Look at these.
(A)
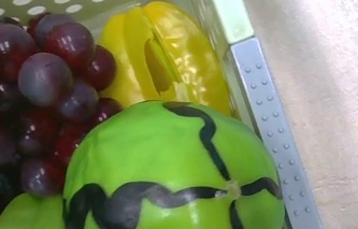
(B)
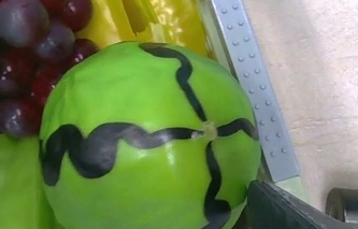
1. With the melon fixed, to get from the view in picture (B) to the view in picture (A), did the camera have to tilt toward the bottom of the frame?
no
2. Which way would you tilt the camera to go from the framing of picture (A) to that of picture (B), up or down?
down
